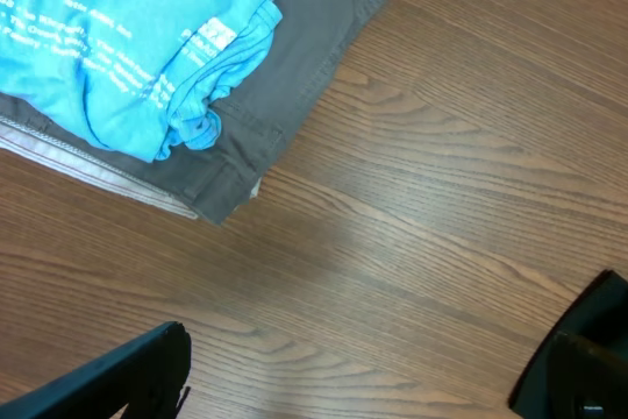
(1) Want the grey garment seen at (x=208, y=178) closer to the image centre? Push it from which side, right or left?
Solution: Left
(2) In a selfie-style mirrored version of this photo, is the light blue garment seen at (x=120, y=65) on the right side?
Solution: Yes
